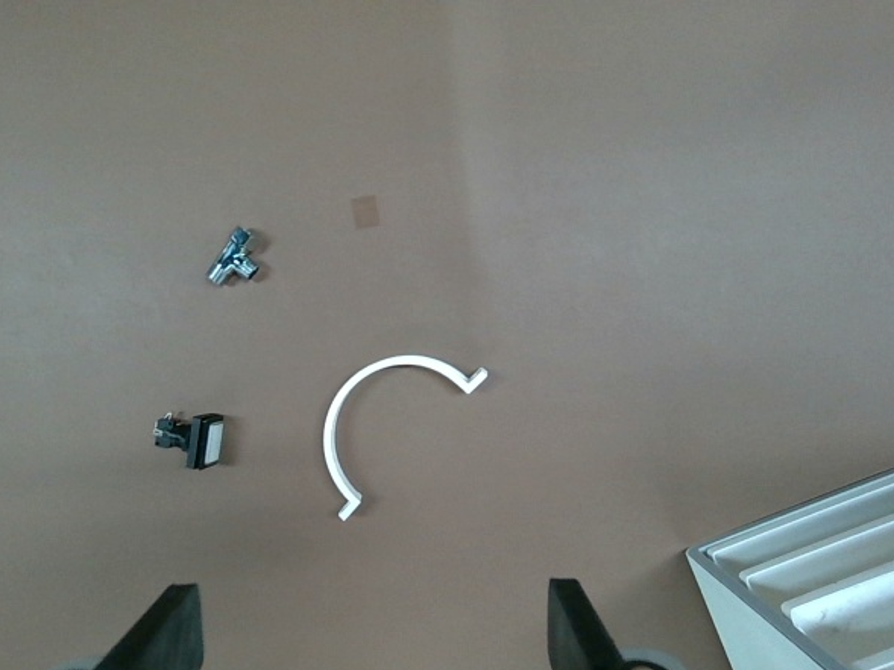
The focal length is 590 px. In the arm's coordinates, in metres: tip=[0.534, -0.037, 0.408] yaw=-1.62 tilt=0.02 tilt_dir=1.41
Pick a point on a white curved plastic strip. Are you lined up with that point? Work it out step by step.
White curved plastic strip: at (407, 360)
Going straight down, the gripper lands at: (412, 398)
Error right in the picture ≈ -0.004 m
Error up in the picture ≈ 0.038 m
Picture right, in the arm's axes = (cos(yaw), sin(yaw)) = (cos(-1.62), sin(-1.62)) = (-0.049, -0.999)
Picture up, in the arm's axes = (-sin(yaw), cos(yaw)) = (0.999, -0.049)
Move = error right × picture right + error up × picture up = -0.004 × (-0.049, -0.999) + 0.038 × (0.999, -0.049) = (0.038, 0.002) m
Goal = tip + move = (0.534, -0.037) + (0.038, 0.002) = (0.572, -0.035) m
Length of the move = √(0.038² + 0.002²) = 0.038 m
Lined up (within 0.02 m)? 0.038 ≥ 0.02, so no
